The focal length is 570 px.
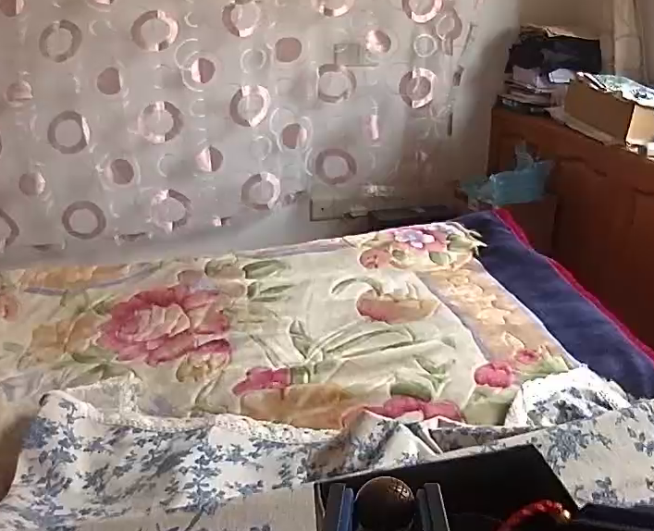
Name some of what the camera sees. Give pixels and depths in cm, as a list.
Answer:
- box (506, 471): 29.3 cm
- floral quilt (249, 340): 105.0 cm

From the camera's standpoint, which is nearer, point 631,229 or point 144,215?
point 631,229

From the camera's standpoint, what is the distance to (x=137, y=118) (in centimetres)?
185.6

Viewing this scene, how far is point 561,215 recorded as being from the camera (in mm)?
1887

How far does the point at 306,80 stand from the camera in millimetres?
1980

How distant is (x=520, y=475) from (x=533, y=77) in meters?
2.052

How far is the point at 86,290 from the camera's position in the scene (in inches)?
48.55

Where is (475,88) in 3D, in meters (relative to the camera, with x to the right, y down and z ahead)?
(0.573, -0.724, 2.152)

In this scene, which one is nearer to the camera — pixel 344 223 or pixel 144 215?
pixel 144 215

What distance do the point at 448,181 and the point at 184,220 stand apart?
104.1cm

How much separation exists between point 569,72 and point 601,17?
0.984 feet

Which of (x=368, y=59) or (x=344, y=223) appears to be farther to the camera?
(x=344, y=223)

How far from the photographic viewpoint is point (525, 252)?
134.5 cm

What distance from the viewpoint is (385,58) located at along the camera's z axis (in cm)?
200.1

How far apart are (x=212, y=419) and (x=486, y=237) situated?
911mm

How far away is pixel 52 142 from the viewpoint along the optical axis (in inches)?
70.45

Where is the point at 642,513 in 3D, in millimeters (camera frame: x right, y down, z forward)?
(130, 99, 191)

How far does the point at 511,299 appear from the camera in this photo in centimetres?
117.5
